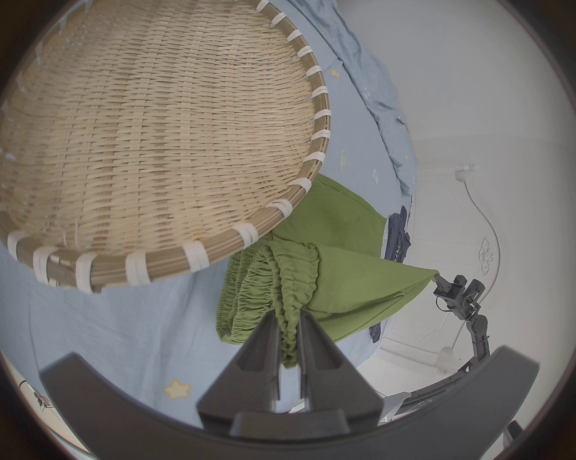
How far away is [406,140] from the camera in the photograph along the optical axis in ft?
1.627

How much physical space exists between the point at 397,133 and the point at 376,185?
31.6cm

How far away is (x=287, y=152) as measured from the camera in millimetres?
143

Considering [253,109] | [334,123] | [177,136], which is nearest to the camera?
[177,136]

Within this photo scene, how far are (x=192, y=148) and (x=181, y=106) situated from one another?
4.6 cm

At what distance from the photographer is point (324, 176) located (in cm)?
22.8

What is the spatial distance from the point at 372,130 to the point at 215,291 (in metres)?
0.521

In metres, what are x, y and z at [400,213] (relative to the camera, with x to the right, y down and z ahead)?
(0.494, -0.071, 0.589)

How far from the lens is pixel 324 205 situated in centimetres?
22.7

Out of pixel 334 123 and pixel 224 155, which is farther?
pixel 334 123

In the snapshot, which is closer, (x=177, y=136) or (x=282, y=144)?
(x=177, y=136)

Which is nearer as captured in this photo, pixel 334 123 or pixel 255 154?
pixel 255 154

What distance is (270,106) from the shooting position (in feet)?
0.459

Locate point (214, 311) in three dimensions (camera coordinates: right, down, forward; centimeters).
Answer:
(-7.2, 8.1, 13.5)

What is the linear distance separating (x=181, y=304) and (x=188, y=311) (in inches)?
0.40

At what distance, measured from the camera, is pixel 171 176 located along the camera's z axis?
0.101m

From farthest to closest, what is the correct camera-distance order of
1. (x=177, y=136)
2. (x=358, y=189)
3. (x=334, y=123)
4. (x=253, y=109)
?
(x=358, y=189) → (x=334, y=123) → (x=253, y=109) → (x=177, y=136)

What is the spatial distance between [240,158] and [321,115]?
0.295 feet

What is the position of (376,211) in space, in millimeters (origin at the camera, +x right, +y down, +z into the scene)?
(223, -48, 362)

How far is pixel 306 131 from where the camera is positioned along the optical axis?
0.462 feet

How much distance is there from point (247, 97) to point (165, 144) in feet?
0.328

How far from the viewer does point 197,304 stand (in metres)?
0.123

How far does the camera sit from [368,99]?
363 mm
